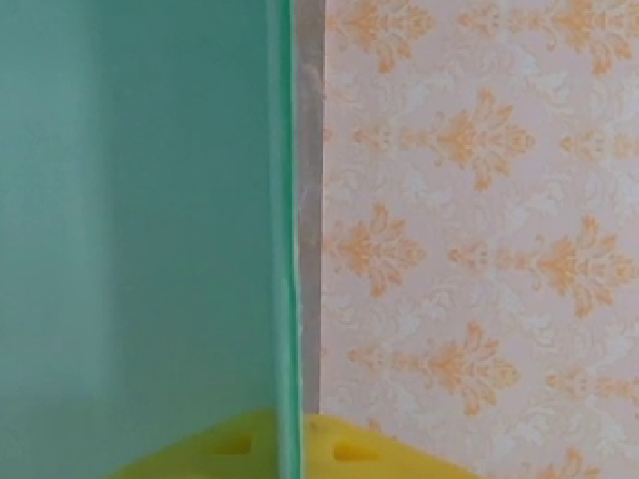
The camera sees the wallpaper at [585, 117] at a depth of 40.6 cm.
The distance between the lens and point [578, 46] is 40.0 cm.
The depth of point [627, 429] is 43.4 cm.
Straight-line distance, point [583, 180] to the wallpaper at [585, 117]: 3.7 cm.
Point [583, 180] appears at a camera distance of 41.3 cm.
From the camera's viewpoint, the closer of point [411, 365] and point [111, 142] is point [111, 142].
